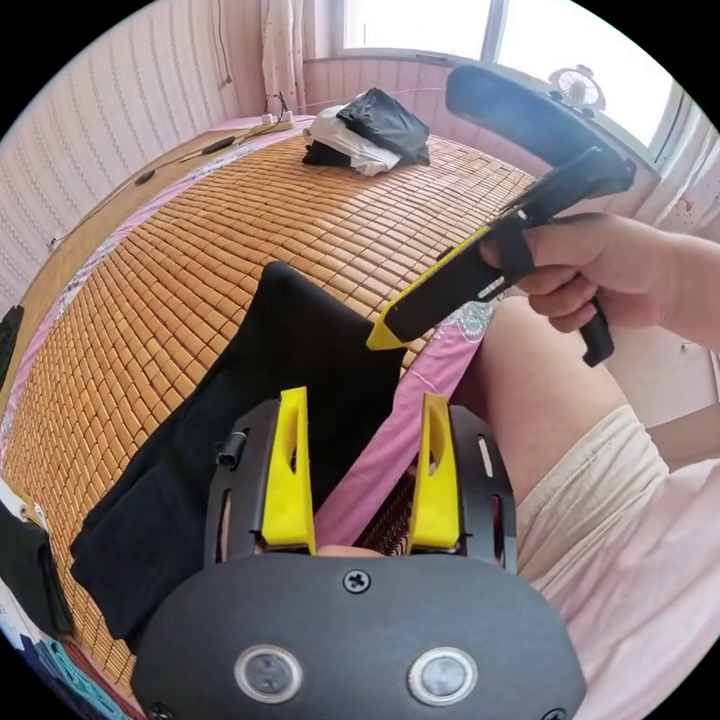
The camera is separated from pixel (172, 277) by 0.397 metres.
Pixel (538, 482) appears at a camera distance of 0.196 metres.
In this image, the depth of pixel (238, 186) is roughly 0.545 metres.
